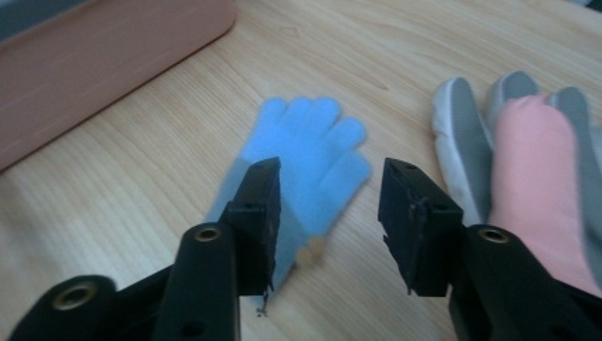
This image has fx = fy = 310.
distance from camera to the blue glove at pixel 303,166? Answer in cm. approximately 18.9 cm
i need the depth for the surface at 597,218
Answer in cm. approximately 13.8 cm
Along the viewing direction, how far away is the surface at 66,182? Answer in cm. approximately 20.3 cm
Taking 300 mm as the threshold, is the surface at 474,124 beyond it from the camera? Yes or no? no
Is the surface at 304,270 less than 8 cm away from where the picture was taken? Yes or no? no
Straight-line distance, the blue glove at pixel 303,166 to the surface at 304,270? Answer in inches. approximately 2.4 in
